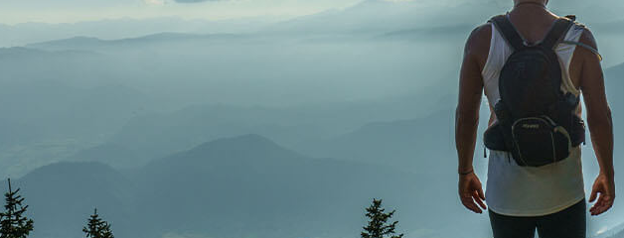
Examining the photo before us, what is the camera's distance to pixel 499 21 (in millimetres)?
4520

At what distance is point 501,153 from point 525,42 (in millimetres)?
810

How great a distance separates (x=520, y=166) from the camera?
4.66 metres

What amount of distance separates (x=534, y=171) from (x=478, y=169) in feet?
4.13

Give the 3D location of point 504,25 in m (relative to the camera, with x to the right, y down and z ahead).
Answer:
(1.27, -0.62, 4.49)

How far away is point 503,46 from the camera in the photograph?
4514mm

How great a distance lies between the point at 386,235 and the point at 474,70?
12972 millimetres

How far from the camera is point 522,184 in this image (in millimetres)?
4675

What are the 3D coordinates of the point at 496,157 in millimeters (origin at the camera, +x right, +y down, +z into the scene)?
(1307, 268, 4836)

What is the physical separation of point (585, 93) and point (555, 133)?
1.22ft

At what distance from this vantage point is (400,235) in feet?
51.8

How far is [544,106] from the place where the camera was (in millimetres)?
4499

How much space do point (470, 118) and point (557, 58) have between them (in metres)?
0.71

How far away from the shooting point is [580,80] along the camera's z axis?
15.3 ft

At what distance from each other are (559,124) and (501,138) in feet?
1.30

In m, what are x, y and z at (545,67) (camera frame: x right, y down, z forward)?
(1.52, -0.33, 4.44)

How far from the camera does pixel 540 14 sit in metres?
4.50

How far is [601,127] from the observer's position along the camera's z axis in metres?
4.59
